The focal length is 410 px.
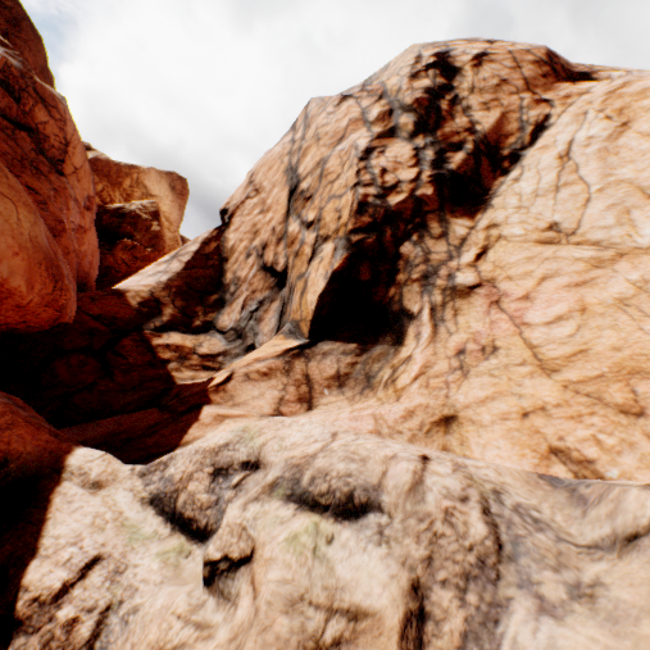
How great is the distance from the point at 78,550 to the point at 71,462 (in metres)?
1.83

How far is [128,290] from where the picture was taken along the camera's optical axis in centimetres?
1757

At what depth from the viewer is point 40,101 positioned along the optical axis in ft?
79.7

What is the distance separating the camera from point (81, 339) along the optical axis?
48.7 feet

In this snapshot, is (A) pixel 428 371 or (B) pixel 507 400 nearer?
(B) pixel 507 400

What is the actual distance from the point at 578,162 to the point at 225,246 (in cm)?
1579

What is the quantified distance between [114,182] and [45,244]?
5461 centimetres

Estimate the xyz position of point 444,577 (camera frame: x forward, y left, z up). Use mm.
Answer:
(2609, -736, -1556)

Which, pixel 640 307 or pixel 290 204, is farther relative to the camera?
pixel 290 204

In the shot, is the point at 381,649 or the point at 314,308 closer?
the point at 381,649

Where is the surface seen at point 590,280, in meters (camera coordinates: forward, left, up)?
(10.01, -6.43, 1.11)

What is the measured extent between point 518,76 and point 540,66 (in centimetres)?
124

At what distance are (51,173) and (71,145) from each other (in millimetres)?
5068

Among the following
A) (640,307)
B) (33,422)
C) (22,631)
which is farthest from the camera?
(640,307)

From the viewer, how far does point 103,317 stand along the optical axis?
626 inches

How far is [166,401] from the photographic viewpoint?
12.6 m

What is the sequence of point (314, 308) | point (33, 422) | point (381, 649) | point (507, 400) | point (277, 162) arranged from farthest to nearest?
point (277, 162), point (314, 308), point (507, 400), point (33, 422), point (381, 649)

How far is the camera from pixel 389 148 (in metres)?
15.5

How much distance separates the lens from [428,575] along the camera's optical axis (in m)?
2.65

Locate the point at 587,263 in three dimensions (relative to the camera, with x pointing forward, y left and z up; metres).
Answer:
(10.55, -6.72, 1.60)

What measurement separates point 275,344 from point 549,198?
9758 mm

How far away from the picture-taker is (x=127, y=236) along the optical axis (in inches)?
1803

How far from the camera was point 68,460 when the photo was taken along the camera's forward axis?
655 cm
